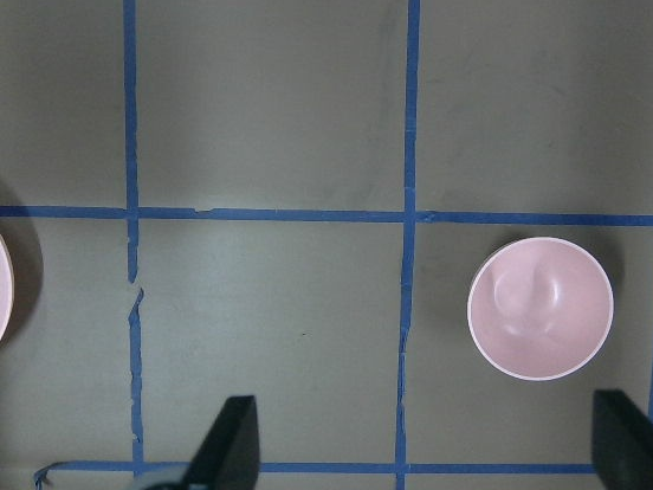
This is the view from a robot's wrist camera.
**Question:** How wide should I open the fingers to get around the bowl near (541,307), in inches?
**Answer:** around 4.6 in

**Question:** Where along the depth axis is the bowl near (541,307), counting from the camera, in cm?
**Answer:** around 49.6 cm

